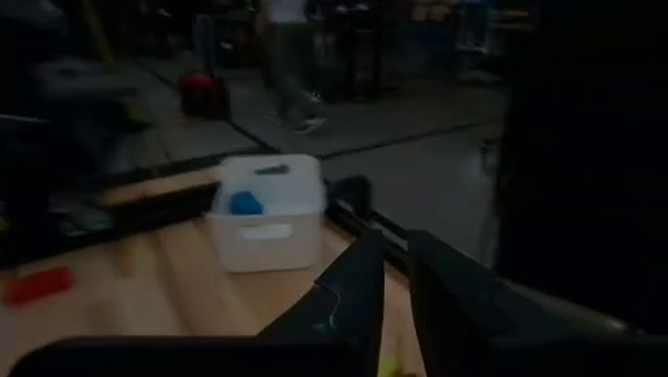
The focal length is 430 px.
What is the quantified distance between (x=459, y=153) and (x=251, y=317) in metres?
3.193

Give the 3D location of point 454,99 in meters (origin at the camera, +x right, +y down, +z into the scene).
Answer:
(1.458, -1.072, 5.030)

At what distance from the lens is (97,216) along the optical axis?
1.992 feet

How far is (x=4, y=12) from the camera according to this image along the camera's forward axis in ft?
1.023

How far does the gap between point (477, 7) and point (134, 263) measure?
216.66 inches

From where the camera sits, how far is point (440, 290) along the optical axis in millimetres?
78

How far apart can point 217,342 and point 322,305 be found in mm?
32

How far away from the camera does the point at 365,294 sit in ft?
0.232

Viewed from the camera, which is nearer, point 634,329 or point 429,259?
point 429,259

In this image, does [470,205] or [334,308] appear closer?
[334,308]

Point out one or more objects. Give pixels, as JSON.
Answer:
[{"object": "person", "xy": [285, 15]}]

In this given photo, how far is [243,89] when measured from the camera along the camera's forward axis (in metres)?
5.168

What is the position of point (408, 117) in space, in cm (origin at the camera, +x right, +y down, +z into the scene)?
(77.6, -72.8, 434.0)

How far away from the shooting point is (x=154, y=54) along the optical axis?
499.9cm

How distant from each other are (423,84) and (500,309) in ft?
18.777

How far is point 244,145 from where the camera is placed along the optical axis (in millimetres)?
3430

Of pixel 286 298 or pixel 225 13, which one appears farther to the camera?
pixel 225 13

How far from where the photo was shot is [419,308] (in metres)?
0.094
